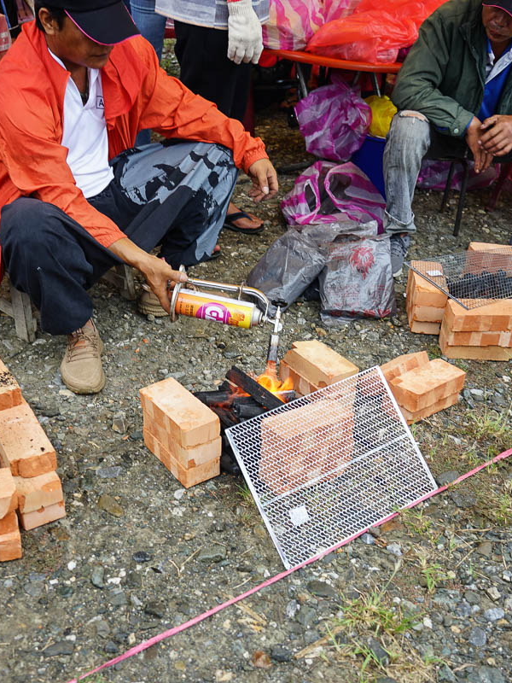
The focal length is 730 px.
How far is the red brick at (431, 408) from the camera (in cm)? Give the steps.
Edge pixels: (400, 410), (459, 398)
Physical span ≈ 27.0 cm
Span in pixels = sqrt((459 - 400)^2 + (410 - 398)^2) = 60 px
Depth = focal length * physical span / span in pixels = 730 * 27.0 / 60 = 328.5 cm
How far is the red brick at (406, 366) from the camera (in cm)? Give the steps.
Edge pixels: (383, 374), (427, 352)
Physical span ≈ 22.1 cm
Span in pixels = sqrt((427 - 383)^2 + (374 - 352)^2) = 49 px
Depth = focal length * physical span / span in pixels = 730 * 22.1 / 49 = 329.2 cm
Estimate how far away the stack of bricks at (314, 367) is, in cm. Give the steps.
Edge pixels: (280, 369), (359, 369)
Physical span ≈ 34.0 cm
Span in pixels = 359 - 280 = 79 px
Depth = focal length * physical span / span in pixels = 730 * 34.0 / 79 = 314.2 cm
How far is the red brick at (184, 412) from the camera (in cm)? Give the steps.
Edge pixels: (142, 388), (208, 442)
Physical span ≈ 32.7 cm
Span in pixels = sqrt((208 - 142)^2 + (442 - 388)^2) = 85 px
Depth = focal length * physical span / span in pixels = 730 * 32.7 / 85 = 280.8 cm
